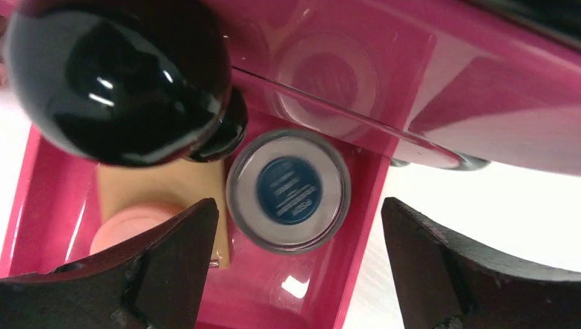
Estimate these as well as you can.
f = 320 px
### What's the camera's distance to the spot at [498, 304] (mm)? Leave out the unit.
61

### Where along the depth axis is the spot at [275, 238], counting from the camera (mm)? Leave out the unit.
146

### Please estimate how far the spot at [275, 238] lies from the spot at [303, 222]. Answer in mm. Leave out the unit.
15

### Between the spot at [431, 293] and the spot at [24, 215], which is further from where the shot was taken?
spot at [24, 215]

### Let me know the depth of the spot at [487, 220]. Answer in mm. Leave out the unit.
215

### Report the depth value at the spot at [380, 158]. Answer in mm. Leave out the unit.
167

